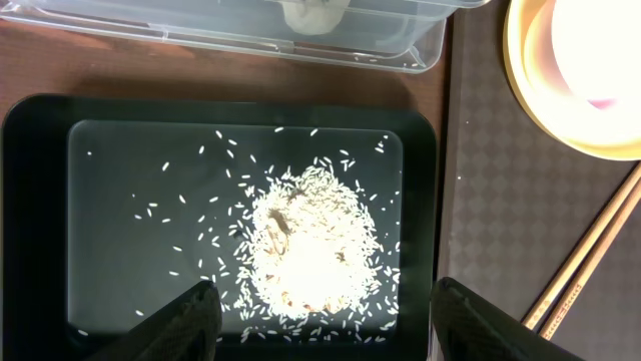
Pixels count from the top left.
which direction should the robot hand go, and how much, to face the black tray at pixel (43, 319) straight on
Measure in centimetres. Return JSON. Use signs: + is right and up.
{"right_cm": -19.0, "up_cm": -10.9}

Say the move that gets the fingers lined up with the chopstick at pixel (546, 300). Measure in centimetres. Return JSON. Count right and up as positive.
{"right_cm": 18.0, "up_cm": -12.8}

